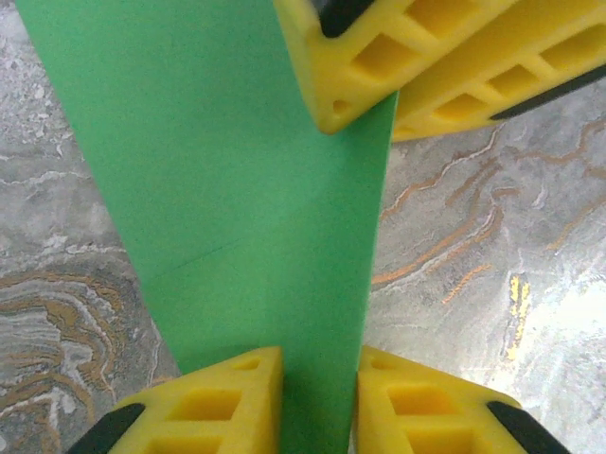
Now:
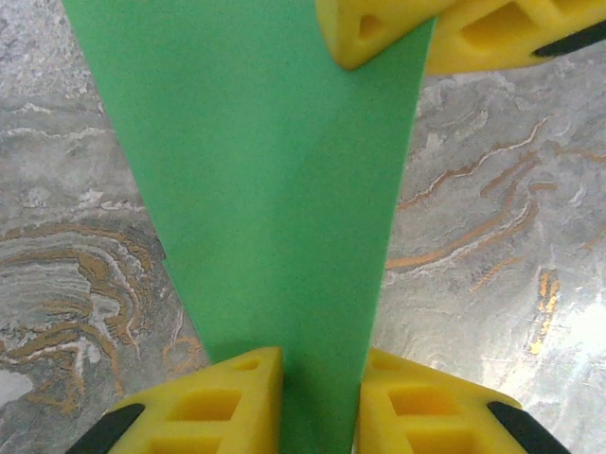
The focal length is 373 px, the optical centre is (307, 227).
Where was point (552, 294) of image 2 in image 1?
[523, 298]
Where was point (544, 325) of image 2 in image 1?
[519, 330]
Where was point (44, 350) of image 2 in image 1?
[15, 405]
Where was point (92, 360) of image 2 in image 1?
[67, 411]
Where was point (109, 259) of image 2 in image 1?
[78, 304]
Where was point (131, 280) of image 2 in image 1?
[102, 323]
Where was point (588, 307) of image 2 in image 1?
[559, 308]
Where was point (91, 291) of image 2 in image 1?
[61, 339]
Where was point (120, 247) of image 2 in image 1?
[89, 290]
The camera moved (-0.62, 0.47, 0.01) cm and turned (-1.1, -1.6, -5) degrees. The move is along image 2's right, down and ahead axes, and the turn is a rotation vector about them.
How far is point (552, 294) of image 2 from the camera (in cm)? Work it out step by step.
Match in image 1: (523, 298)
Lens distortion: small
Corrected for the turn = (523, 298) rotated by (1.1, 1.6, 5) degrees = (529, 311)
Shift in x = 529 - 552 = -23 px
Pixels from centre = 529 - 307 = 222 px
Depth = (focal length * move right - pixels from centre * move ahead) / shift = (373 * (-0.62) - 222 * 0.01) / (-23) = (-231.26 - 2.22) / (-23) = -233.48 / (-23) = 10.2 cm
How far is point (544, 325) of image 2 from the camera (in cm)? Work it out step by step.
Match in image 1: (519, 330)
Lens distortion: small
Corrected for the turn = (519, 330) rotated by (1.1, 1.6, 5) degrees = (522, 343)
Shift in x = 522 - 544 = -22 px
Pixels from centre = 522 - 307 = 215 px
Depth = (focal length * move right - pixels from centre * move ahead) / shift = (373 * (-0.62) - 215 * 0.01) / (-22) = (-231.26 - 2.15) / (-22) = -233.41 / (-22) = 10.6 cm
